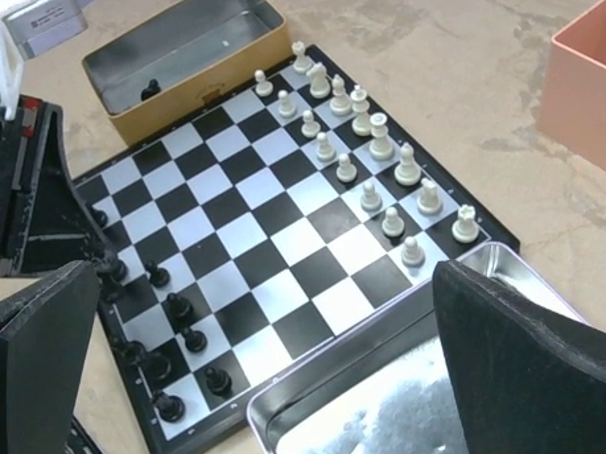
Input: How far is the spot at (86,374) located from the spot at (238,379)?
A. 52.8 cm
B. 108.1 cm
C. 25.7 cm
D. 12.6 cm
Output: D. 12.6 cm
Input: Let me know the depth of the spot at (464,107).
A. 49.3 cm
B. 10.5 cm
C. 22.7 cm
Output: A. 49.3 cm
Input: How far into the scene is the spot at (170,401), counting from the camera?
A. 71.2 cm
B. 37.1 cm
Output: B. 37.1 cm
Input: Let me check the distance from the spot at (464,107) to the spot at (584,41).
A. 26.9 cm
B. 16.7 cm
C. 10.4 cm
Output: C. 10.4 cm
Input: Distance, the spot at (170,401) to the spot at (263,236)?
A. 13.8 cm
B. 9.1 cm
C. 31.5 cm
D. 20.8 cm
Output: A. 13.8 cm
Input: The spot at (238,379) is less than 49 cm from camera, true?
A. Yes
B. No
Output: A. Yes
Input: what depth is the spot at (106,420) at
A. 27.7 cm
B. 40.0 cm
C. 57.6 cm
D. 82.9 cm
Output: B. 40.0 cm
